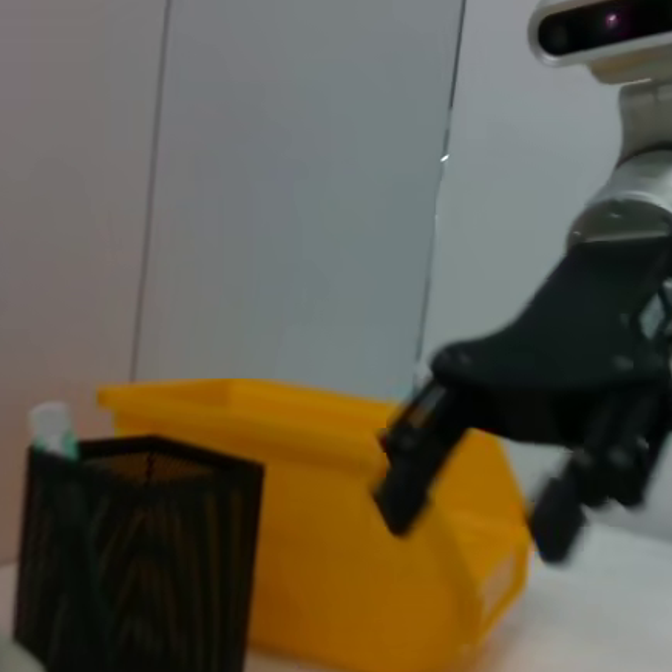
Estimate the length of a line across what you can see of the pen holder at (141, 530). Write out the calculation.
Actual span ≈ 9.6 cm
Edges: (18, 573), (251, 591)
Apparent span = √((251 − 18)² + (591 − 573)²) = 234 px
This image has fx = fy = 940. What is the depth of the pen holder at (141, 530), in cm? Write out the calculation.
Distance = focal length × actual span ÷ apparent span = 940 × 9.6 ÷ 234 = 38.6 cm
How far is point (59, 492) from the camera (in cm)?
37.9
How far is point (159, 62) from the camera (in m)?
0.609
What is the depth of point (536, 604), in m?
0.619
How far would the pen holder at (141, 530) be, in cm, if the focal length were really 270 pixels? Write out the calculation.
Distance = focal length × actual span ÷ apparent span = 270 × 9.6 ÷ 234 = 11.1 cm
